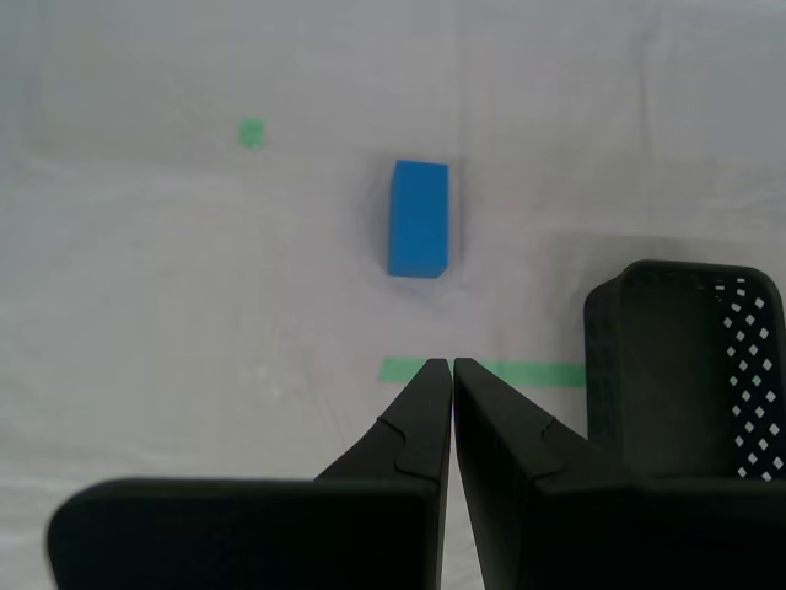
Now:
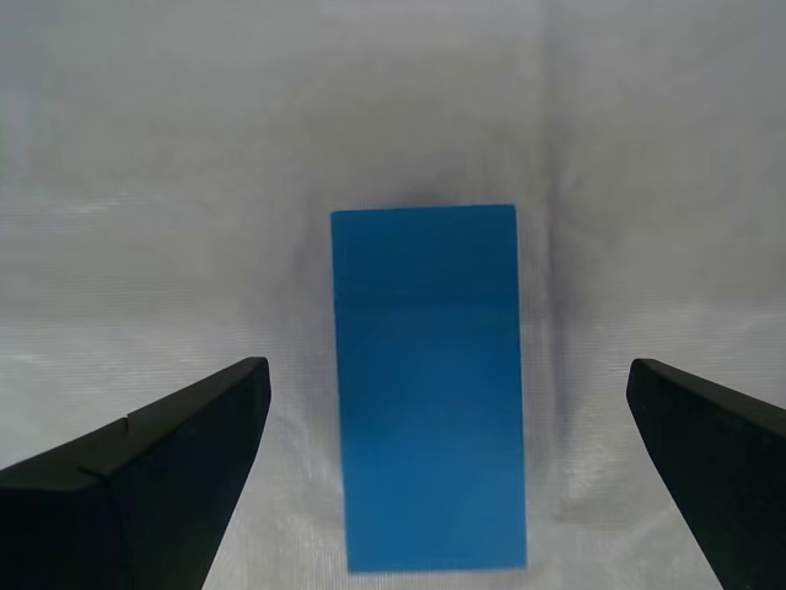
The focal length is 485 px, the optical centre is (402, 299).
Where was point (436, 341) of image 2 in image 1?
[424, 199]
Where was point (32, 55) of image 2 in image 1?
[281, 106]
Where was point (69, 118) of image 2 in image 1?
[292, 128]
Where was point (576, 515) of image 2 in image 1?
[465, 287]
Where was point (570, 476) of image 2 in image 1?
[464, 272]
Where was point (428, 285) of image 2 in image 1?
[423, 184]
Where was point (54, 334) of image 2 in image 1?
[275, 201]
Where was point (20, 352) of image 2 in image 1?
[261, 206]
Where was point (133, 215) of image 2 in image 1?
[312, 164]
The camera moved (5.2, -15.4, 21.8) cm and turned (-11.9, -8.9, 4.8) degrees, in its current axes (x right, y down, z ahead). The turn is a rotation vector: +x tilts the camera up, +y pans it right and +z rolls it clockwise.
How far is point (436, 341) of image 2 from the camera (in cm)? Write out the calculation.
In image 1: (424, 199)
Lens distortion: small
Corrected for the turn = (424, 199) rotated by (11.9, 8.9, -4.8) degrees = (491, 79)
Disparity in y = 79 − 341 = -262 px
Pixels from centre = 79 − 299 = -220 px
Depth = (focal length × move down − pixels from centre × move ahead) ÷ disparity = (485 × (-15.4) − (-220) × 21.8) ÷ (-262) = (-7469 − (-4796)) ÷ (-262) = -2673 ÷ (-262) = 10.2 cm
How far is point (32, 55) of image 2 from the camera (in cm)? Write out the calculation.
In image 1: (281, 106)
Lens distortion: small
Corrected for the turn = (281, 106) rotated by (11.9, 8.9, -4.8) degrees = (329, -6)
Disparity in x = 329 − 32 = 297 px
Pixels from centre = 329 − 402 = -73 px
Depth = (focal length × move right − pixels from centre × move ahead) ÷ disparity = (485 × 5.2 − (-73) × 21.8) ÷ 297 = (2522 − (-1591.4)) ÷ 297 = 4113.4 ÷ 297 = 13.8 cm
